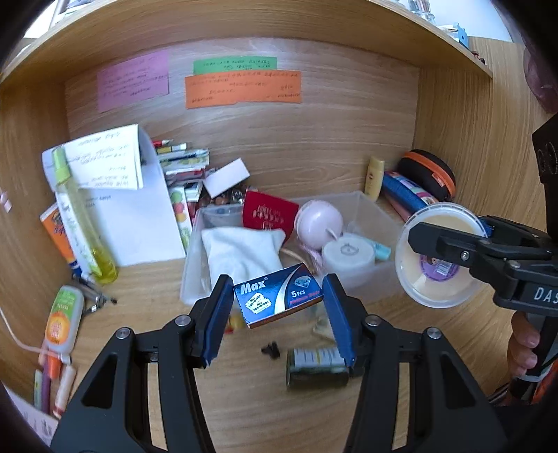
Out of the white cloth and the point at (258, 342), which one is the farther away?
the white cloth
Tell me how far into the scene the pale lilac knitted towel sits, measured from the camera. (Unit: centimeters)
I don't see a pale lilac knitted towel.
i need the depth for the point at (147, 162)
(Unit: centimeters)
22 centimeters
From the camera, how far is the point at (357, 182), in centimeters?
48 centimeters
